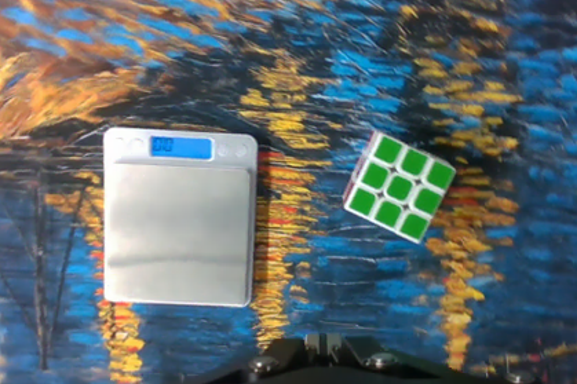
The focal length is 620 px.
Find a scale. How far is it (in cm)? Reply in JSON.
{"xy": [178, 214], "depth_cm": 44.0}
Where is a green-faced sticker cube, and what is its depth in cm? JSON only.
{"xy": [398, 187], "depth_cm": 40.0}
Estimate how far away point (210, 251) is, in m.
0.444
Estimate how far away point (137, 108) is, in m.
0.443
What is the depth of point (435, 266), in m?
0.463
